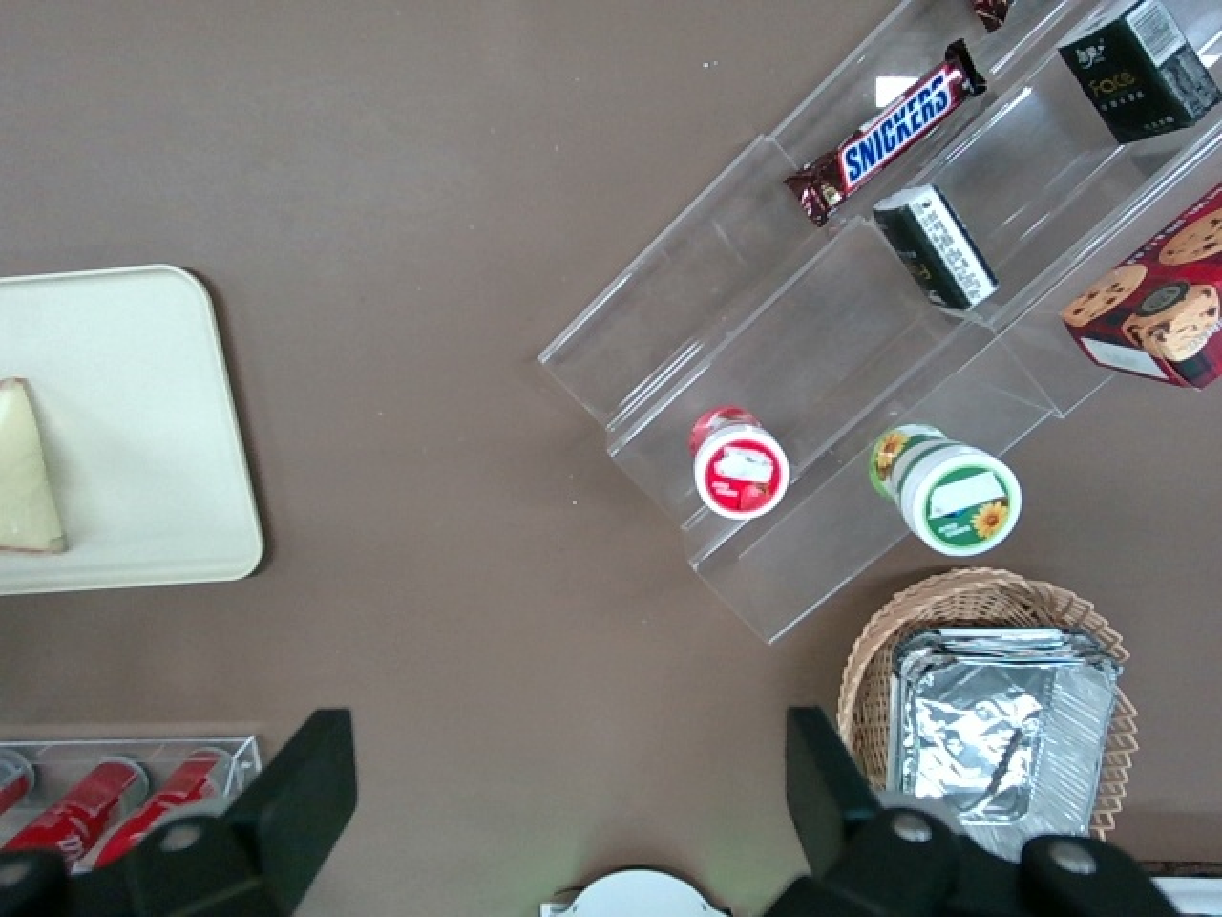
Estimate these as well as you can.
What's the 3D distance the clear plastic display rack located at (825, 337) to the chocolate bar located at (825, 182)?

It's about 13.7 cm.

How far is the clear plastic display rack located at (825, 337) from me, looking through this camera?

Somewhere near 58.5 cm.

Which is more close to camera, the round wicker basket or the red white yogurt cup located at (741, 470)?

I'd say the red white yogurt cup.

